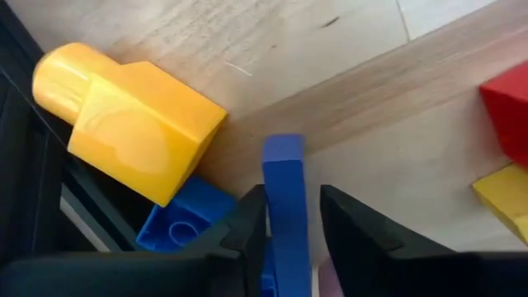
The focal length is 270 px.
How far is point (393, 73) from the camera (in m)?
0.092
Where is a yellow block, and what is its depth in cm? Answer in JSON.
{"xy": [132, 115], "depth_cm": 7.9}
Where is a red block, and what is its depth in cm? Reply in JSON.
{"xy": [507, 104], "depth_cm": 8.2}
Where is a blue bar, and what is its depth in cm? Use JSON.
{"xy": [284, 186], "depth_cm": 8.9}
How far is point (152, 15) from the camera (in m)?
0.093
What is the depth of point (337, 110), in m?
0.100
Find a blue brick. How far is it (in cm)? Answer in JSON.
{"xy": [178, 223], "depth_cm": 10.3}
